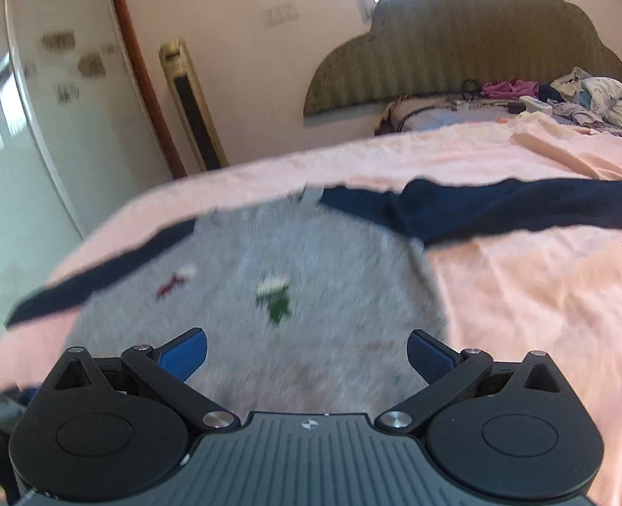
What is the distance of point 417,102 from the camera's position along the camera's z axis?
3.339 ft

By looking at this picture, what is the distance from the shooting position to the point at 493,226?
24.3 cm

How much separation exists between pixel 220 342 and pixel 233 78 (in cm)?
134.9

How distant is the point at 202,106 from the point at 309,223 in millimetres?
1085

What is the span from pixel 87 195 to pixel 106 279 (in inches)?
30.25

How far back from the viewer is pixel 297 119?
1.307 metres

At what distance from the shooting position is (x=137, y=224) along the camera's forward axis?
0.562 meters

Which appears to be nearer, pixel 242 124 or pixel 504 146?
pixel 504 146

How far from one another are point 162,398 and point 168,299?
0.880 feet

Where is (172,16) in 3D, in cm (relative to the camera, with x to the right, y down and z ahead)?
(-66.5, -115.4, 102.3)

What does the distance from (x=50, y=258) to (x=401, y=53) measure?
1.535 metres

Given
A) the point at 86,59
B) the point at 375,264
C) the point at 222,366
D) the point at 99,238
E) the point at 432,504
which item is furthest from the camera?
the point at 86,59

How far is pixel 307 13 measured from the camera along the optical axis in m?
1.027

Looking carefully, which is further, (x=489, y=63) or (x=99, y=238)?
(x=489, y=63)

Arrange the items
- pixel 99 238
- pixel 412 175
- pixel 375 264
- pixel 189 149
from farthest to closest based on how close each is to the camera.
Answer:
pixel 189 149, pixel 99 238, pixel 412 175, pixel 375 264

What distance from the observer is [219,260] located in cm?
34.5

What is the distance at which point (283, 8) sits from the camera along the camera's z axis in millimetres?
1018

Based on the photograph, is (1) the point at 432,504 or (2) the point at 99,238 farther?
(2) the point at 99,238

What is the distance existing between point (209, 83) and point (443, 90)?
1.083 meters

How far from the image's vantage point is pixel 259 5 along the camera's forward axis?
101.1cm

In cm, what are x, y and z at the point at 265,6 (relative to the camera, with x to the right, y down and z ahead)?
(-19.9, -110.5, 101.3)

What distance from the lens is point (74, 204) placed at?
0.820 meters

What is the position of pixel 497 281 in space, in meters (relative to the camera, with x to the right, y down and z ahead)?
(0.141, 0.021, 0.198)
